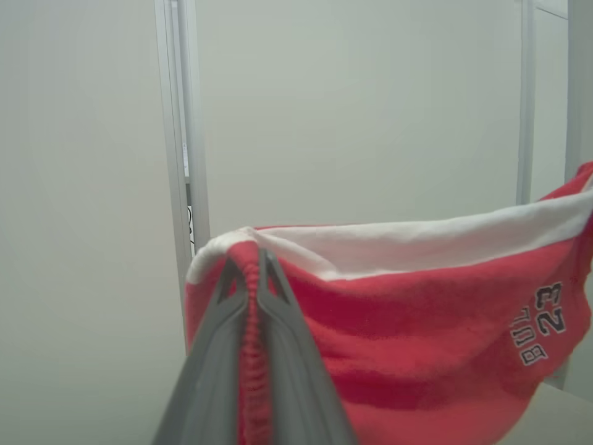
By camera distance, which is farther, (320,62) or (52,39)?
(320,62)

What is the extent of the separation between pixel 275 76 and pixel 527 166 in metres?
0.816

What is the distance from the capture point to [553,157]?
3.315ft

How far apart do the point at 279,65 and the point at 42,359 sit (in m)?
0.758

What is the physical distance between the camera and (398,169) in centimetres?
83.1

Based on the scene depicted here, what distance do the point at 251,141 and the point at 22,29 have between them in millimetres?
444

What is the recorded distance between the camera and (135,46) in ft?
1.753

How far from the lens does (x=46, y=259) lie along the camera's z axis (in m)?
0.486

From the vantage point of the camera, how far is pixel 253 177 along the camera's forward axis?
671 mm

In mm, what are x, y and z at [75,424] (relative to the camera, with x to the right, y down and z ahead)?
(-435, 402, 516)

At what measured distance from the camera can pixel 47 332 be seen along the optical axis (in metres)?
0.490

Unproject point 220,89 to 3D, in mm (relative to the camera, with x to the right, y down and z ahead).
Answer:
(-155, -275, 617)

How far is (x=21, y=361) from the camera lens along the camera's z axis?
46.9 cm

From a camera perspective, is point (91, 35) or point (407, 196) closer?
point (91, 35)

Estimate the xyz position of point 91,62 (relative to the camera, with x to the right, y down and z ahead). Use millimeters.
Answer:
(-365, -290, 502)

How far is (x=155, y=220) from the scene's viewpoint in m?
0.578

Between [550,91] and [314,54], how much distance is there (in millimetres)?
760

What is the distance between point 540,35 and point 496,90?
199mm

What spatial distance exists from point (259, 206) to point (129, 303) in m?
0.342

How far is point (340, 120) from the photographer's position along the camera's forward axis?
2.436 feet
